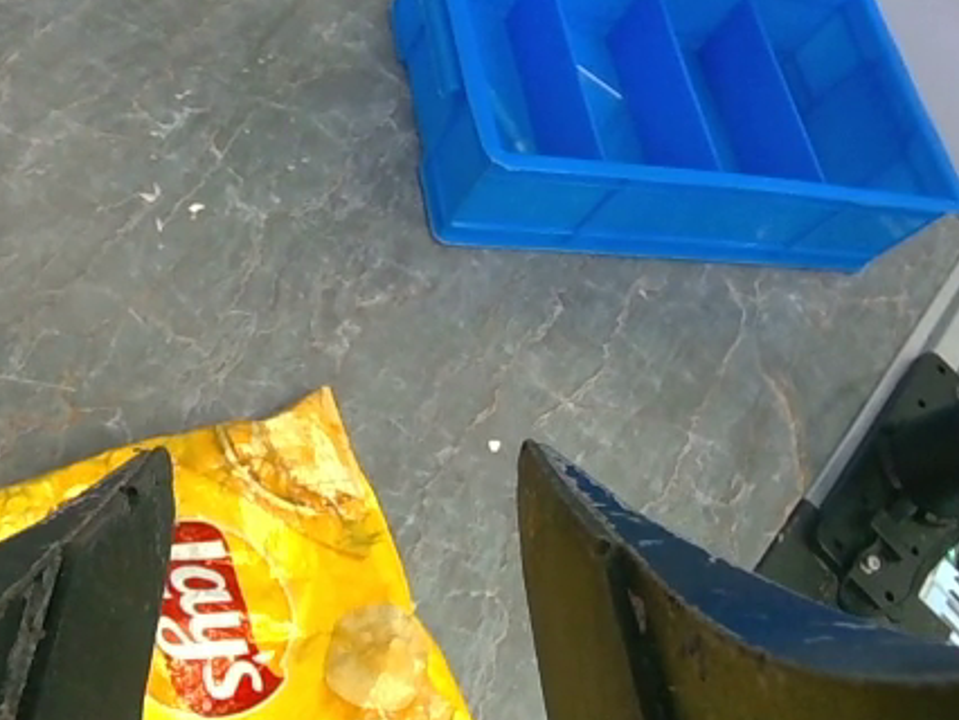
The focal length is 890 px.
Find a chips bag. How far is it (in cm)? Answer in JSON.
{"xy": [300, 678], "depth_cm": 37.2}
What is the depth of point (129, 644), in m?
0.118
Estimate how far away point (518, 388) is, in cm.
49.1
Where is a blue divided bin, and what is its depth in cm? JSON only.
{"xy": [629, 93], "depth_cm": 60.9}
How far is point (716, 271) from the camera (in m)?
0.580
